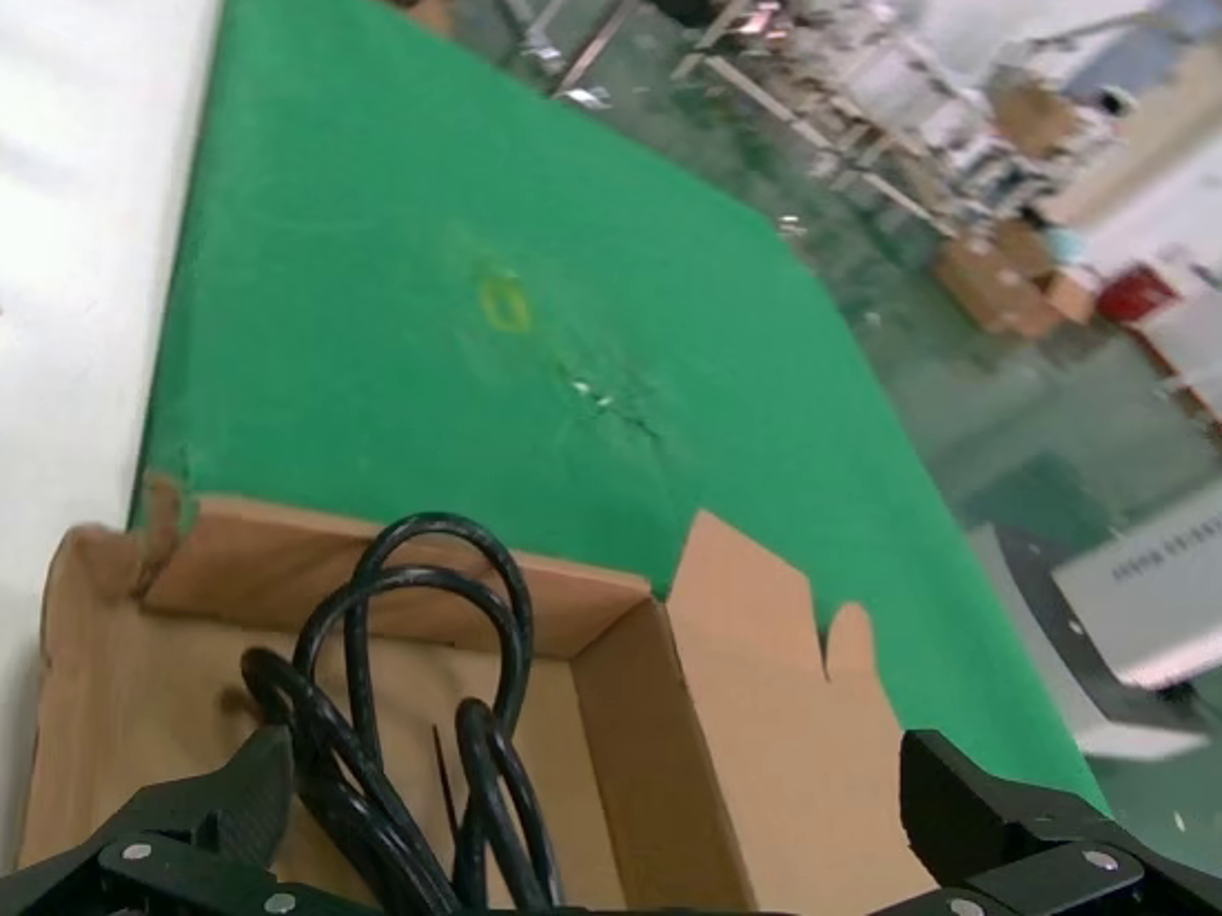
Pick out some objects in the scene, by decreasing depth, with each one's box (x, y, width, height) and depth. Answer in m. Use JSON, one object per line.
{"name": "red container", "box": [1098, 264, 80, 62], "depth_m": 5.961}
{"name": "brown cardboard box", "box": [934, 237, 126, 102], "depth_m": 4.692}
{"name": "open cardboard box", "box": [934, 222, 162, 117], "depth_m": 4.604}
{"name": "brown cardboard box", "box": [991, 80, 89, 80], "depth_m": 4.585}
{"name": "open cardboard box", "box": [20, 499, 914, 415], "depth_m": 0.299}
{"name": "black cable", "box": [242, 512, 321, 404], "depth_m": 0.236}

